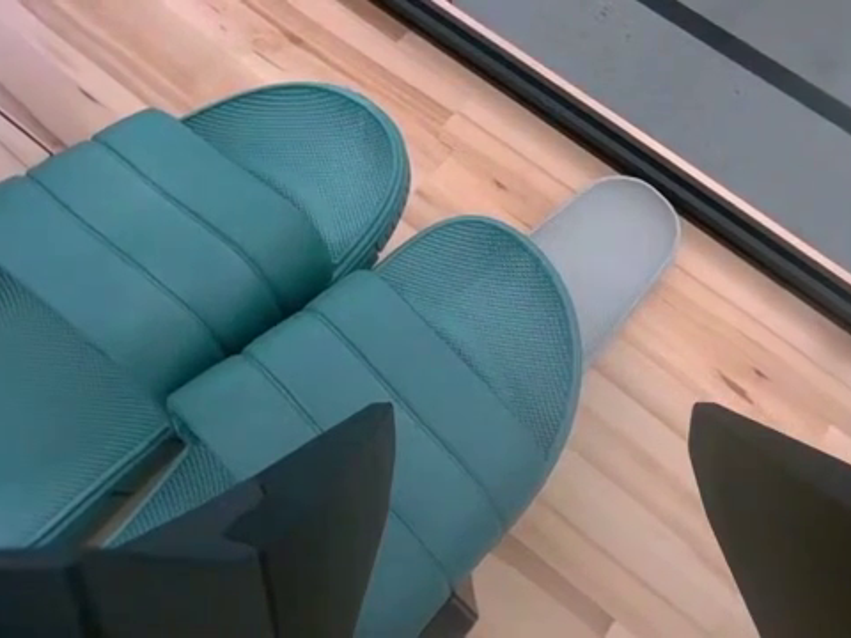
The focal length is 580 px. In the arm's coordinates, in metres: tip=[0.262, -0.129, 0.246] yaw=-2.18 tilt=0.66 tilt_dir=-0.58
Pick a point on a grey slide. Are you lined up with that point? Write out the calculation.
Grey slide: at (605, 238)
Going straight down, the gripper lands at: (535, 454)
Offset right in the image ≈ 0.055 m
Offset up in the image ≈ 0.153 m
Image right, in the arm's axes = (cos(yaw), sin(yaw)) = (cos(-2.18), sin(-2.18)) = (-0.572, -0.820)
Image up, in the arm's axes = (-sin(yaw), cos(yaw)) = (0.820, -0.572)
Move = offset right * image right + offset up * image up = 0.055 * (-0.572, -0.820) + 0.153 * (0.820, -0.572) = (0.094, -0.133) m
Goal = tip + move = (0.262, -0.129) + (0.094, -0.133) = (0.356, -0.262) m
Distance to move = sqrt(0.094^2 + (-0.133)^2) = 0.163 m
Lined up (within 0.02 m)? 0.163 >= 0.02, so no
